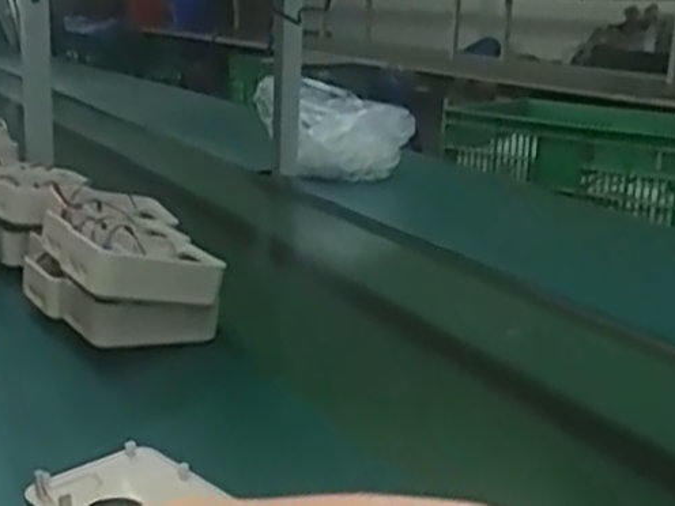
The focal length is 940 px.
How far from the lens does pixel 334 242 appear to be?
1687mm

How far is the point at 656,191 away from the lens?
206.5 cm

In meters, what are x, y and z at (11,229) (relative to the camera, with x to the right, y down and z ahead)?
(-0.375, -0.027, 1.086)

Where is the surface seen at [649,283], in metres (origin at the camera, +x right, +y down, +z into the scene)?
(0.714, 0.070, 2.141)

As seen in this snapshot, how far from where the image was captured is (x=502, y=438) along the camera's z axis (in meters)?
1.34

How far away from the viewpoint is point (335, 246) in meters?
1.70

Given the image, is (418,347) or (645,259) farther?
(645,259)

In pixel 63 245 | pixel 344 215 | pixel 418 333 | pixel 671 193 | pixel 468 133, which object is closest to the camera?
pixel 63 245

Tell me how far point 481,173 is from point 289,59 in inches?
31.20

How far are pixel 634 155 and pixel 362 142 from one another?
72.3 centimetres

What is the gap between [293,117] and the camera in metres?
1.75

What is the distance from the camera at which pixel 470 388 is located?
1.38 meters

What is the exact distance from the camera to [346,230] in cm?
165.4

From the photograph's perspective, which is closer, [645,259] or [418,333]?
[418,333]

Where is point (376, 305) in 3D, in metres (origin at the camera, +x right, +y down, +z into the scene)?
(0.059, 0.080, 1.431)

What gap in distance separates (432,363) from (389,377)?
7.3 centimetres

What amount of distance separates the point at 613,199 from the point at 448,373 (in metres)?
0.95

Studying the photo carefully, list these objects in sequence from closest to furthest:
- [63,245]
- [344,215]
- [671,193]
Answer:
[63,245], [344,215], [671,193]

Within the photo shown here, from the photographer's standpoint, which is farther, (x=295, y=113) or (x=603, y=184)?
(x=603, y=184)

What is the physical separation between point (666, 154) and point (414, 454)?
1024 mm

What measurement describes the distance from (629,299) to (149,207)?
4.612 feet

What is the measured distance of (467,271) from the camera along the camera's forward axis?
154.7 centimetres

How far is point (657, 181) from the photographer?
207.6 centimetres
